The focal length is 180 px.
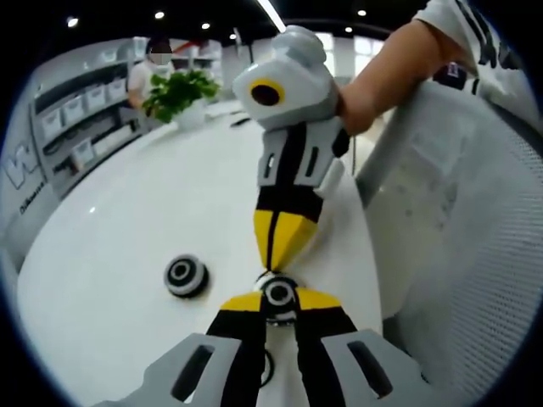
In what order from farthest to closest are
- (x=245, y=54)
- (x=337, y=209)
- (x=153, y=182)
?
(x=245, y=54)
(x=153, y=182)
(x=337, y=209)

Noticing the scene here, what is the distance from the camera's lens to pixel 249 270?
0.16 meters

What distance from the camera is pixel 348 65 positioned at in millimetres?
3241

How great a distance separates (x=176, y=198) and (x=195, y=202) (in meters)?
0.04

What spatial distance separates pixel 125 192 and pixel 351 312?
47.0 centimetres

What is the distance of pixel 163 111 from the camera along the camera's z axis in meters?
0.57

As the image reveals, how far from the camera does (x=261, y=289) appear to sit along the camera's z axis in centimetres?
12.8

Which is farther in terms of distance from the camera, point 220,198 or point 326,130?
point 220,198

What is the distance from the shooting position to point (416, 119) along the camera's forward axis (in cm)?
16.6

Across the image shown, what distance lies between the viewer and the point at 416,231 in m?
1.03

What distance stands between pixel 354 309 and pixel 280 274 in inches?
2.72

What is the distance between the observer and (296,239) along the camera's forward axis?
0.13 m

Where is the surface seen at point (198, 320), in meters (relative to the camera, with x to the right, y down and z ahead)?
(-0.065, 0.094, 0.121)

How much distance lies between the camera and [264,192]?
153mm

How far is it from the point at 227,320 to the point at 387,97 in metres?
0.26

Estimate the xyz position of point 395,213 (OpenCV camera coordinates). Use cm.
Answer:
(92.6, 3.7, 117.9)

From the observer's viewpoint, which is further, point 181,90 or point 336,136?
point 181,90
